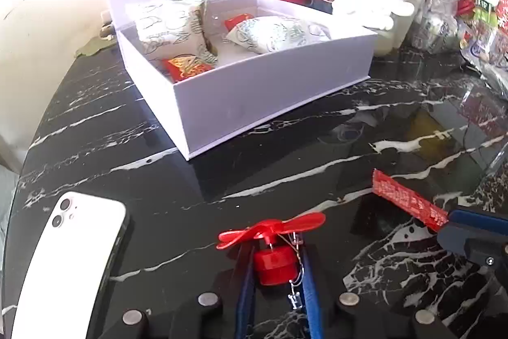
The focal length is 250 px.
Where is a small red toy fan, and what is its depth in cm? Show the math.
Pixel: (278, 262)
Endpoints: (268, 219), (278, 284)
Size in the image = sqrt((278 - 268)^2 + (284 - 219)^2) = 66 px
Real size ≈ 3.0 cm
Depth = focal length * real size / size in the image = 250 * 3.0 / 66 = 11.4 cm
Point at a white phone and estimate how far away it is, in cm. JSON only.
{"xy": [96, 227], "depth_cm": 12.5}
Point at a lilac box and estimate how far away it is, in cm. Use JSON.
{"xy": [332, 66], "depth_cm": 20.9}
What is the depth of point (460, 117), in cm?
23.8
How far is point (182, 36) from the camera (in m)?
0.20
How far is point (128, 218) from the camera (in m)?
0.14
